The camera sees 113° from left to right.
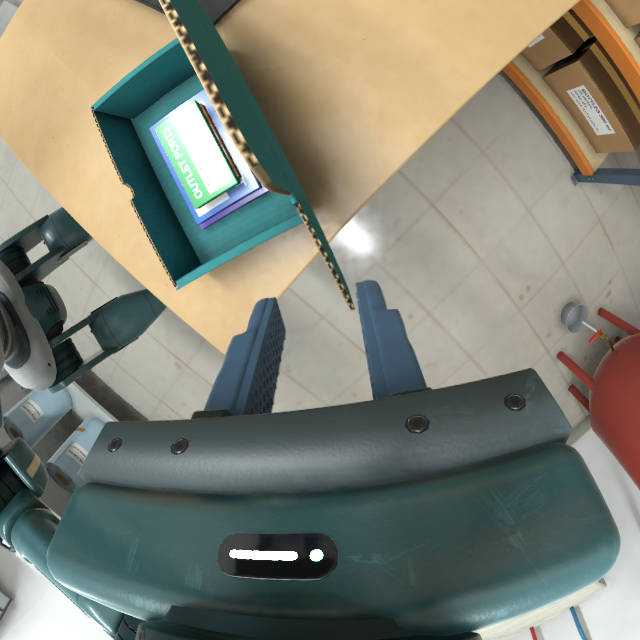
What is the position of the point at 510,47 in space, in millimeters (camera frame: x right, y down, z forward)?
(243, -347, 255)

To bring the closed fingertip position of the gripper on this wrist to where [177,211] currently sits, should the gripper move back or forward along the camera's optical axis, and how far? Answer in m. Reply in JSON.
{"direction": "forward", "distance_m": 0.208}

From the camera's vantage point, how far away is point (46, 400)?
3.587 feet

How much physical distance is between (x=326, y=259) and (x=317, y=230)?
28mm

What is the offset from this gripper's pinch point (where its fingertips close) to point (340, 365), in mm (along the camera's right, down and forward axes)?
(86, 196, 1186)

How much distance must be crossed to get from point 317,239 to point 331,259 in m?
0.027

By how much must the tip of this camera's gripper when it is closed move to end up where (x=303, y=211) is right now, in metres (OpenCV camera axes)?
(-0.008, -0.046, -0.004)

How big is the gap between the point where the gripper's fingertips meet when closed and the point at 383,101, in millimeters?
295

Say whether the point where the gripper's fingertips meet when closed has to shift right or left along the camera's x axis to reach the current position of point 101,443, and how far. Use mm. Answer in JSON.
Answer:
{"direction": "left", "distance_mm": 56}

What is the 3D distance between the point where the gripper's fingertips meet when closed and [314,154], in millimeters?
256

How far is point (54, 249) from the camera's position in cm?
54.0

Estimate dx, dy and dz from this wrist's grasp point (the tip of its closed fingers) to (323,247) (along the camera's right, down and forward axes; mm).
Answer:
(2, -31, 10)

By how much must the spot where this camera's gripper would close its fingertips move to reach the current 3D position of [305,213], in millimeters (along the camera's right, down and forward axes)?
(-7, -46, 0)

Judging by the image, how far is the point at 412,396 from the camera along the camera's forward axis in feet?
0.208

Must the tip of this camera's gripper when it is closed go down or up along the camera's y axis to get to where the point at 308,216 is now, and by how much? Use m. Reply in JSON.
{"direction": "up", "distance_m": 0.048}

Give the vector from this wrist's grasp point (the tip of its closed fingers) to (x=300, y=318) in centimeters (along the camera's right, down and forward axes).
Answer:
(-7.6, 0.0, 111.8)

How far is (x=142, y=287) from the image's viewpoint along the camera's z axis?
49.48 inches

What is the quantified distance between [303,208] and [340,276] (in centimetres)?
5.4

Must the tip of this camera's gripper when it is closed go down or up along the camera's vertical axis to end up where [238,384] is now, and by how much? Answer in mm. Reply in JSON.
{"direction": "down", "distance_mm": 26}

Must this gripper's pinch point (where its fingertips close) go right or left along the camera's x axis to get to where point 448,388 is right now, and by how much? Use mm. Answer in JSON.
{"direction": "right", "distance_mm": 27}
